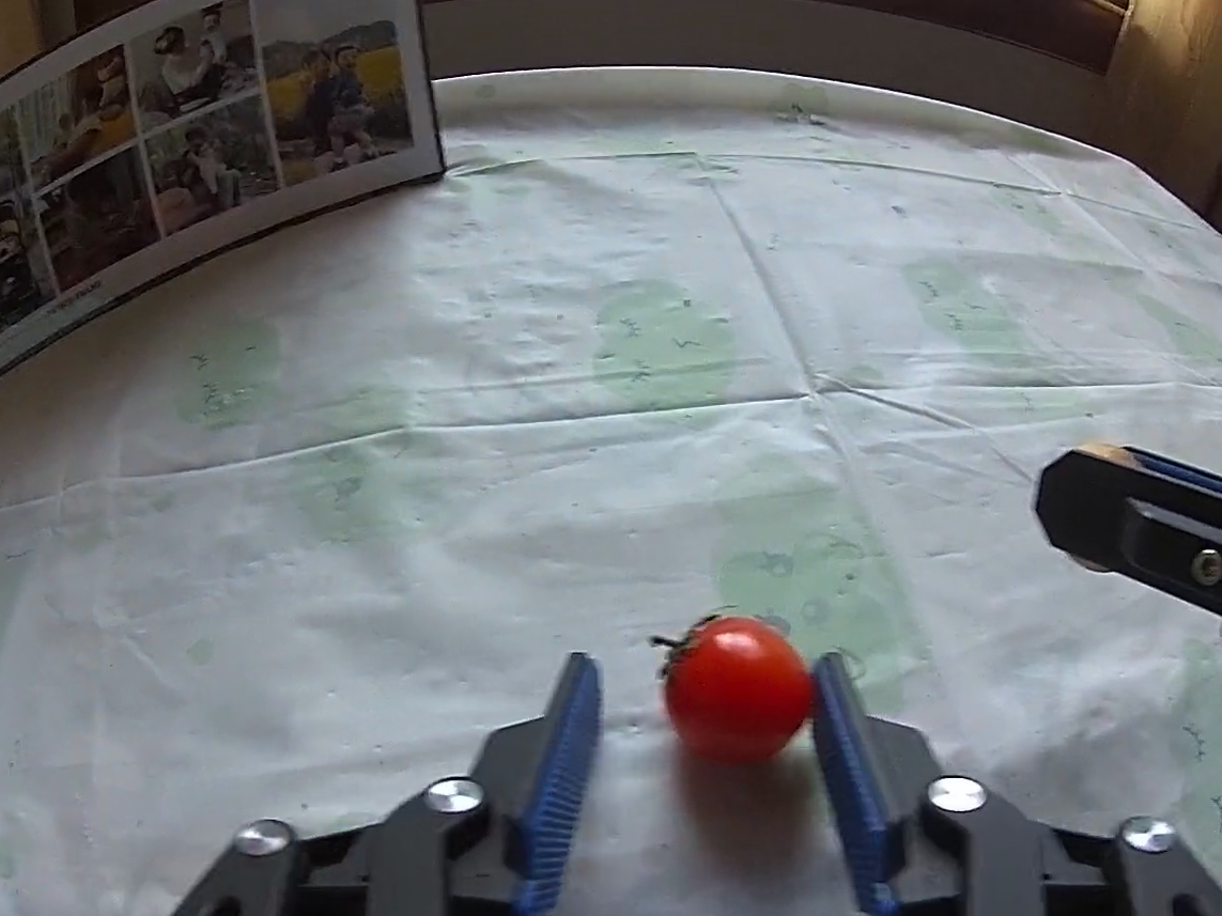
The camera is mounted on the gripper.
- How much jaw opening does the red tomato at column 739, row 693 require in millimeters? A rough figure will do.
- 26 mm
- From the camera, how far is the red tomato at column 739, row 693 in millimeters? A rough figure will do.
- 109 mm
